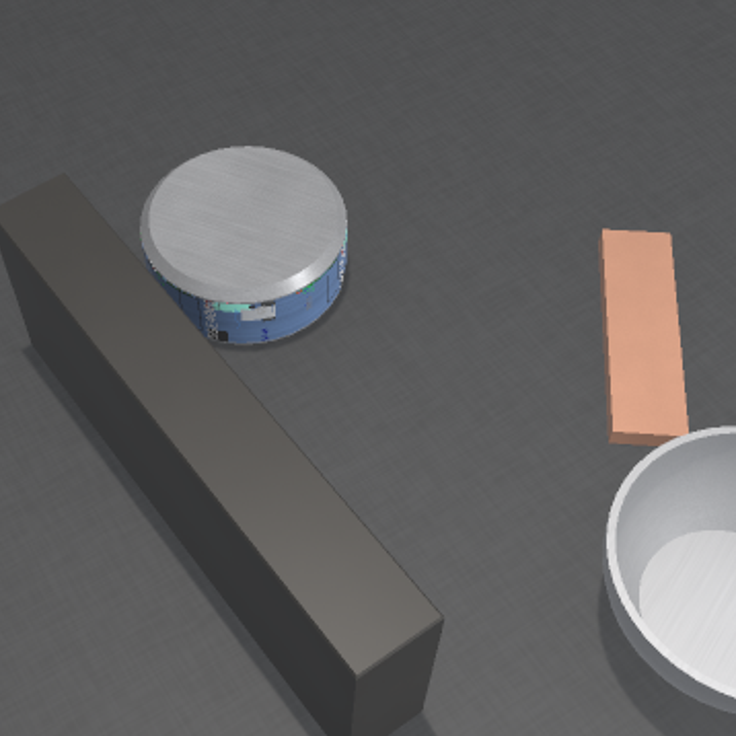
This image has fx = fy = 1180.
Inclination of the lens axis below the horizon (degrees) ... 54 degrees
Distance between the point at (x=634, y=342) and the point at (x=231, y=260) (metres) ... 0.165m
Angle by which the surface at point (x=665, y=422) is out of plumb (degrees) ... 90 degrees
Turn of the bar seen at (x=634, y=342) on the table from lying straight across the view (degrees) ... 87 degrees
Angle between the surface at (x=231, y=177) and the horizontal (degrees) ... 0 degrees
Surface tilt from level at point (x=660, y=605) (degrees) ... 0 degrees
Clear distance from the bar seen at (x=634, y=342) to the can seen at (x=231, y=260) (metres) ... 0.108m
